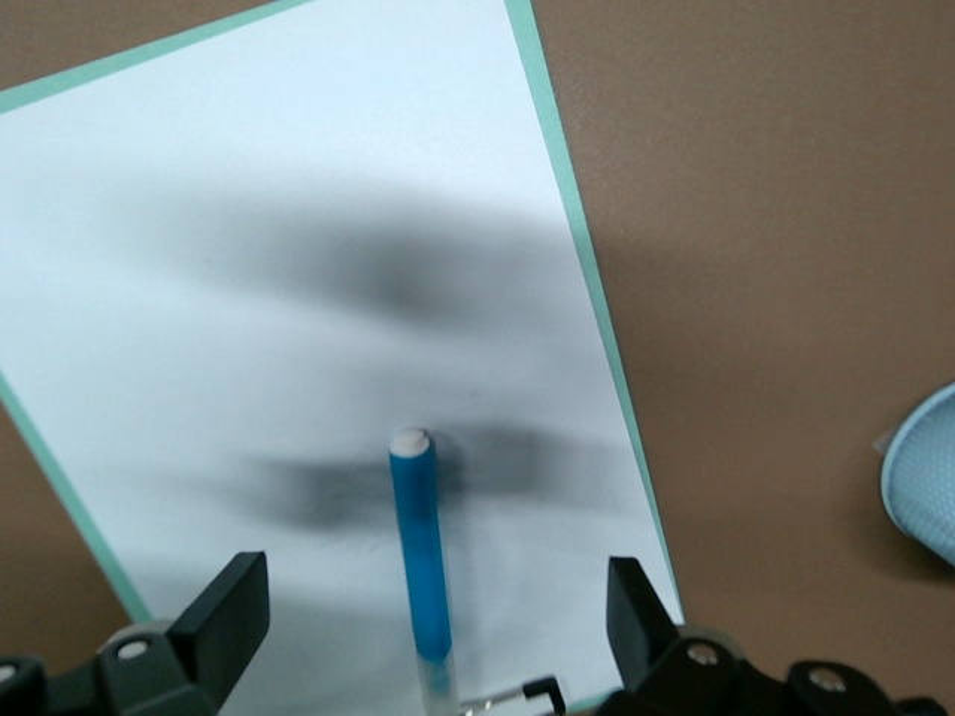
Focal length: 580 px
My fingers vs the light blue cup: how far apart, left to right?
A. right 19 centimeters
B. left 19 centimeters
A
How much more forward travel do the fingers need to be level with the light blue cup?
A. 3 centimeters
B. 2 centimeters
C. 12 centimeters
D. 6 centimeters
D
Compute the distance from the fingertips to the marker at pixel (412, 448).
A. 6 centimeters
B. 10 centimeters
A
